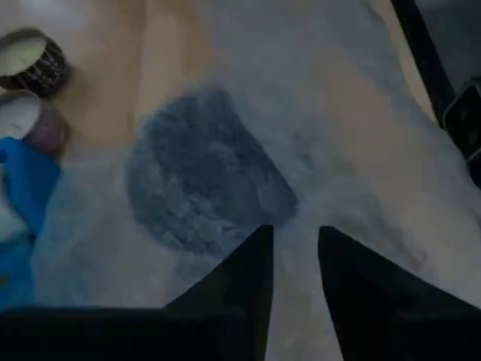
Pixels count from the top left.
(1) From the wrist camera's view, which side of the mug located at (44, 128) faces toward the gripper: right or left?
Solution: right
(2) If you ran np.flipud on the photo, which side would the bubble wrap located at (363, 171) appear on, left or right?
Solution: right
